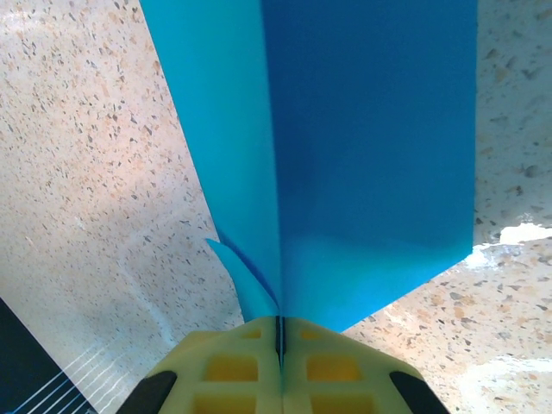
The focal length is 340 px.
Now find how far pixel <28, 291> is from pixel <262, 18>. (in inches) 18.5
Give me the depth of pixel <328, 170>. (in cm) 9.4
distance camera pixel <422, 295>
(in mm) 107
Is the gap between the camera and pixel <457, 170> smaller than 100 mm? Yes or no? Yes.
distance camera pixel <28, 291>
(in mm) 411
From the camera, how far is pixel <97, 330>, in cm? 33.0
